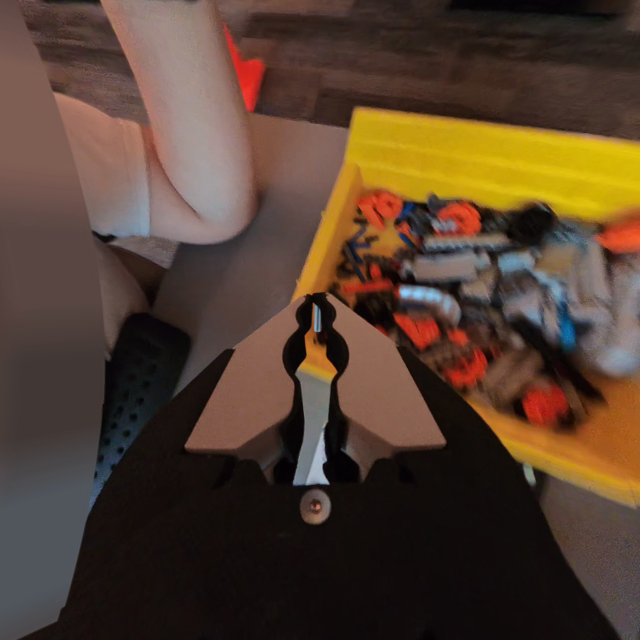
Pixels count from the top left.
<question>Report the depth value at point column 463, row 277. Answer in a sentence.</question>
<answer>Looking through the camera, point column 463, row 277 is about 9.6in away.</answer>
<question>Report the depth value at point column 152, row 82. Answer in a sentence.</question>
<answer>Looking through the camera, point column 152, row 82 is about 7.1in away.</answer>
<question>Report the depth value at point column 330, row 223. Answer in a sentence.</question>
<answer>Looking through the camera, point column 330, row 223 is about 10.6in away.</answer>
